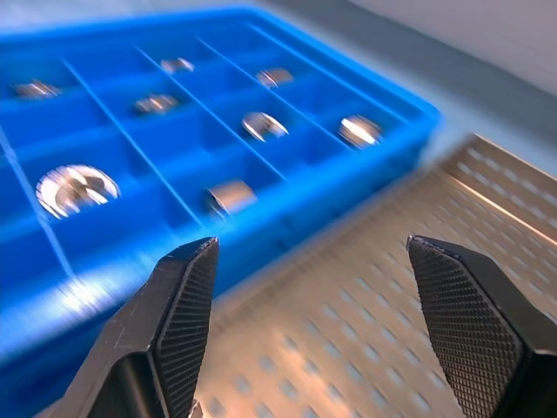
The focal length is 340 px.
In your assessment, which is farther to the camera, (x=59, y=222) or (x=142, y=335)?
(x=59, y=222)

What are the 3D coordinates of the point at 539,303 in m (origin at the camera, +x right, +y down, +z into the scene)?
(0.171, 0.062, 0.217)

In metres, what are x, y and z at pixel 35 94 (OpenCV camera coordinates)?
(-0.172, -0.082, 0.245)

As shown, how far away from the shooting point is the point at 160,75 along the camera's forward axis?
268 millimetres

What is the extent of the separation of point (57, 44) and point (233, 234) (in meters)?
0.219

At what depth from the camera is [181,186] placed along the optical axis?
0.658ft

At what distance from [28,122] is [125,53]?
0.106 metres

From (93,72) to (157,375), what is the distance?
28.9 centimetres

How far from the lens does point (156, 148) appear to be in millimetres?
239

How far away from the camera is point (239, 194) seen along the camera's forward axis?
8.40 inches

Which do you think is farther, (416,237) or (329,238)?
(329,238)

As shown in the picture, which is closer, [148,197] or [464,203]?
[148,197]

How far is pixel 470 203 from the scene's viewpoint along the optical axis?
274mm

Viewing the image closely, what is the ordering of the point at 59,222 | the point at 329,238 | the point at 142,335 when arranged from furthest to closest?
the point at 329,238, the point at 59,222, the point at 142,335

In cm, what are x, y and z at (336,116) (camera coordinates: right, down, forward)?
(5.0, -7.3, 27.3)

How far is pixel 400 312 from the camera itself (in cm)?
20.0

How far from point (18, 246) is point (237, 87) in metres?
0.206

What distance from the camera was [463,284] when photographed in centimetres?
7.4

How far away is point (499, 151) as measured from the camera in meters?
0.260

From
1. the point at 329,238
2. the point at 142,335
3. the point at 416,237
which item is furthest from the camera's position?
the point at 329,238

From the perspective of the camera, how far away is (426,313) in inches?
3.67

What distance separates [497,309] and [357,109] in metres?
0.245

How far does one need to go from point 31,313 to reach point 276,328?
0.109 metres
